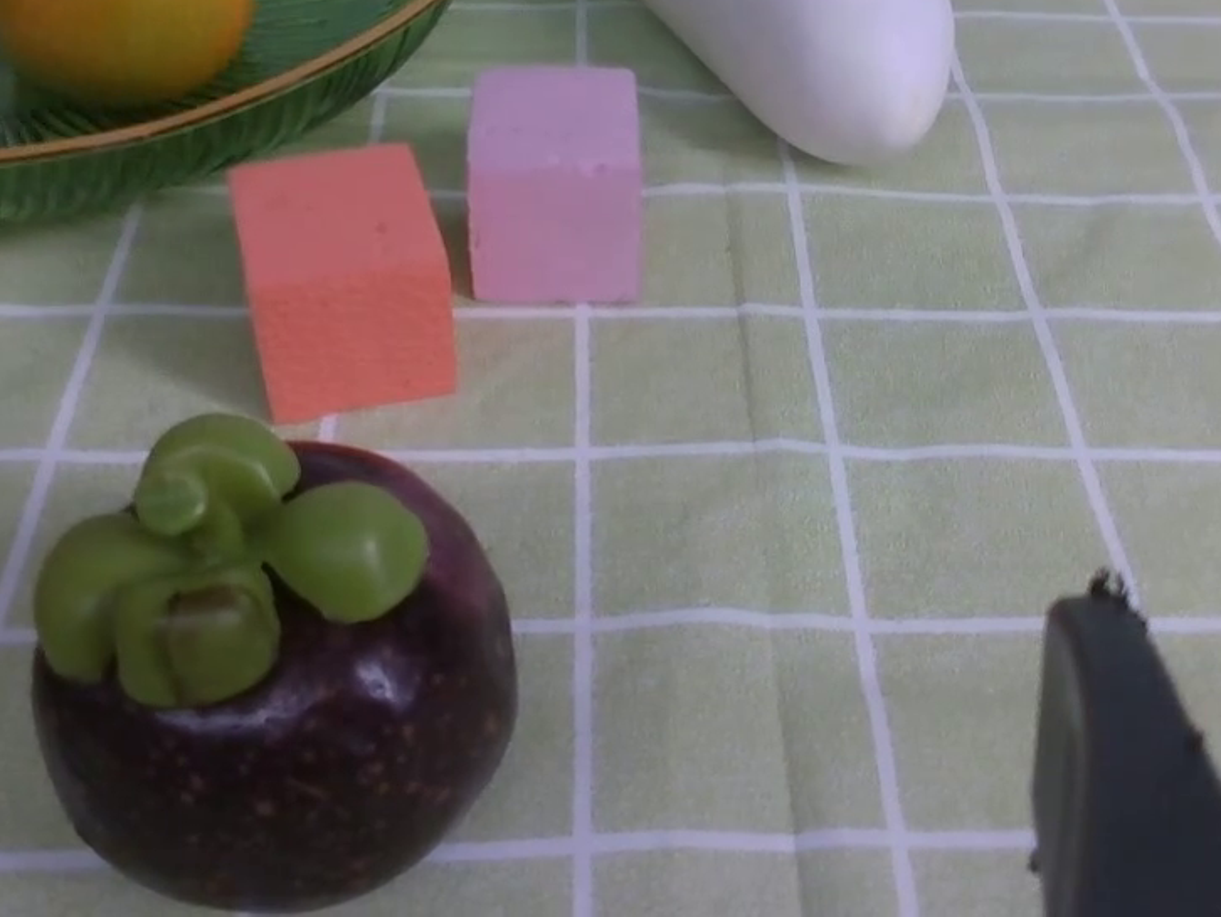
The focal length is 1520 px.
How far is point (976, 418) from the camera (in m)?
0.296
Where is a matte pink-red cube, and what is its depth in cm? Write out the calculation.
Location: (552, 120)
Edge pixels: (555, 68), (555, 303)
Apparent size = 303 − 68 = 235 px
True size ≈ 4.8 cm
Distance = focal length × true size / apparent size = 1520 × 4.8 / 235 = 31.0 cm
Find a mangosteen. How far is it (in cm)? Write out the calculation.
Location: (276, 675)
Edge pixels: (108, 514), (438, 843)
Apparent size = √((438 − 108)² + (843 − 514)²) = 466 px
True size ≈ 6.2 cm
Distance = focal length × true size / apparent size = 1520 × 6.2 / 466 = 20.2 cm
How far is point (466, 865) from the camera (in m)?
0.226
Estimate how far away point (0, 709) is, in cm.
24.1
